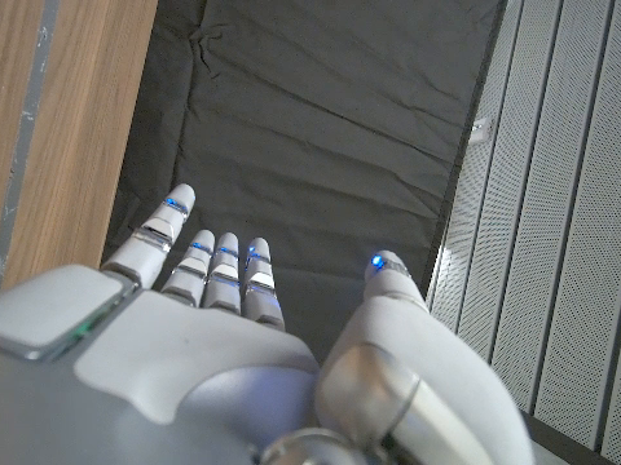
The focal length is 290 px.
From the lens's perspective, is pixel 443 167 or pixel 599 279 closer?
pixel 443 167

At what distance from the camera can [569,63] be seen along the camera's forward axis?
1442 millimetres

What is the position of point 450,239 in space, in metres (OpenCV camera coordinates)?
(0.799, 0.042, 1.773)

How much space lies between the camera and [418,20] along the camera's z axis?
824 mm

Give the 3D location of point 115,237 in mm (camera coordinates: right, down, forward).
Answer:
(-379, 8, 515)

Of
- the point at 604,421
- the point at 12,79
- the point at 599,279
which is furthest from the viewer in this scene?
the point at 599,279

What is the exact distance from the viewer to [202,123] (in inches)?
23.09

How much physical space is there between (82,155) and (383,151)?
0.69 meters

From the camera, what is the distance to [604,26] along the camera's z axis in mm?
1369

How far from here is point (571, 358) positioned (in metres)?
1.19

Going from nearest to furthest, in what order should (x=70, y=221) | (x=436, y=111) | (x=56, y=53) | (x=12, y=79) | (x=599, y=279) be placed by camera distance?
1. (x=12, y=79)
2. (x=56, y=53)
3. (x=70, y=221)
4. (x=436, y=111)
5. (x=599, y=279)

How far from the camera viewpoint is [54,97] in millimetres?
239

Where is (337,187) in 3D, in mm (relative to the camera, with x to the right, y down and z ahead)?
(63, -105, 754)

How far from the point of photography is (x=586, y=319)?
1.18 metres

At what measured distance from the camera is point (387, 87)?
0.80 meters

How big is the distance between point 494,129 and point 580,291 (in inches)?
33.93

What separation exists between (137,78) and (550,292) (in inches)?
62.46

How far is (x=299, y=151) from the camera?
0.70m

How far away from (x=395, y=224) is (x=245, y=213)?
0.43 m

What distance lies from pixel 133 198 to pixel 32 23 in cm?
36.9

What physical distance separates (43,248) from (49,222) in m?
0.03

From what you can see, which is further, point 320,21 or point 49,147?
point 320,21

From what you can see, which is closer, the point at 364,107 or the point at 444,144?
the point at 364,107
